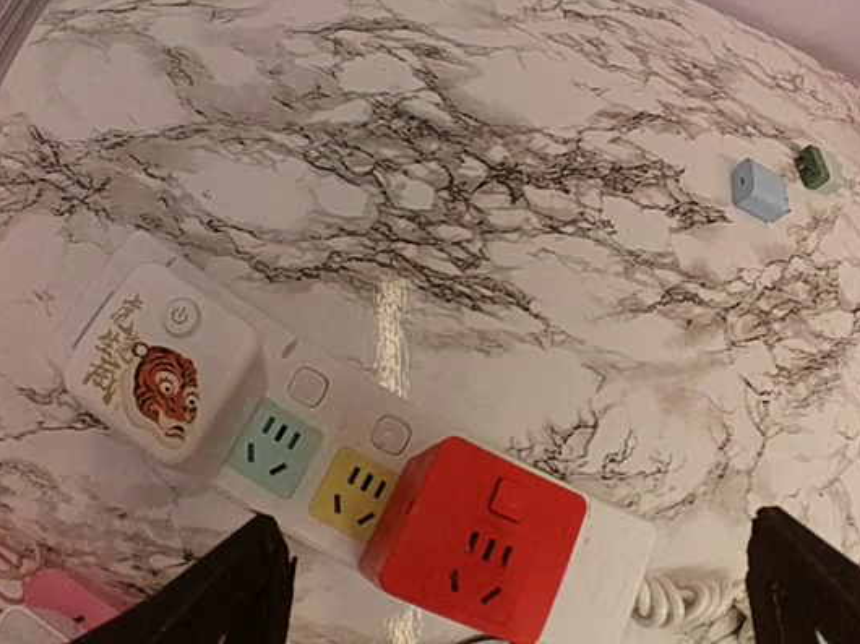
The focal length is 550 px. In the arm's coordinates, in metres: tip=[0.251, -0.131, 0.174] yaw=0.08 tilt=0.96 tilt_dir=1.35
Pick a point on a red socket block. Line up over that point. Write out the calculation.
Red socket block: pixel (476, 537)
Going straight down, the gripper lands at: (422, 539)
Offset right in the image: about 0.018 m
Offset up in the image: about 0.002 m
Image right, in the arm's axes = (cos(yaw), sin(yaw)) = (cos(0.08), sin(0.08)) = (0.997, 0.080)
Image up, in the arm's axes = (-sin(yaw), cos(yaw)) = (-0.080, 0.997)
Move = offset right * image right + offset up * image up = 0.018 * (0.997, 0.080) + 0.002 * (-0.080, 0.997) = (0.018, 0.003) m
Goal = tip + move = (0.251, -0.131) + (0.018, 0.003) = (0.269, -0.128) m
Distance to move = sqrt(0.018^2 + 0.003^2) = 0.018 m
Lined up to begin with (within 0.02 m)? 0.018 < 0.02, so yes
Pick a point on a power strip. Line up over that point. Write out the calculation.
Power strip: pixel (325, 442)
Going straight down, the gripper lands at: (422, 539)
Offset right in the image: about -0.030 m
Offset up in the image: about 0.038 m
Image right, in the arm's axes = (cos(yaw), sin(yaw)) = (cos(0.08), sin(0.08)) = (0.997, 0.080)
Image up, in the arm's axes = (-sin(yaw), cos(yaw)) = (-0.080, 0.997)
Move = offset right * image right + offset up * image up = -0.030 * (0.997, 0.080) + 0.038 * (-0.080, 0.997) = (-0.033, 0.035) m
Goal = tip + move = (0.251, -0.131) + (-0.033, 0.035) = (0.218, -0.096) m
Distance to move = sqrt((-0.033)^2 + 0.035^2) = 0.048 m
Lined up to begin with (within 0.02 m)? 0.048 >= 0.02, so no
